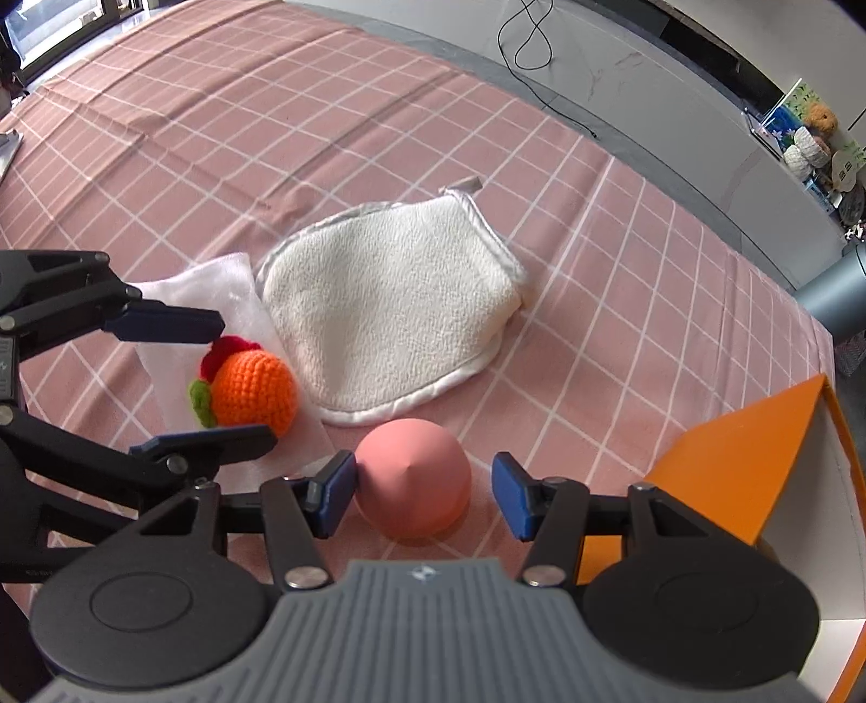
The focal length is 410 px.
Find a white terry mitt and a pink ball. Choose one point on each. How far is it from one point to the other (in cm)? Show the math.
White terry mitt: at (390, 314), depth: about 21.7 cm
Pink ball: at (414, 487), depth: about 13.8 cm
Offset across the image: about 7.2 cm
Depth offset = 21.7 - 13.8 = 7.9 cm
Straight-line distance = sqrt(offset across the image^2 + depth offset^2) = sqrt(7.2^2 + 7.9^2) = 10.7 cm
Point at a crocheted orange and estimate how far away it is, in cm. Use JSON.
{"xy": [252, 387], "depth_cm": 15.7}
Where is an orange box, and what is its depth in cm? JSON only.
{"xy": [758, 444], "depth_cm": 13.3}
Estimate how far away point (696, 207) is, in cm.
100.6
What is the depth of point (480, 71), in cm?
105.3
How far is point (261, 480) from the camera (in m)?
0.174
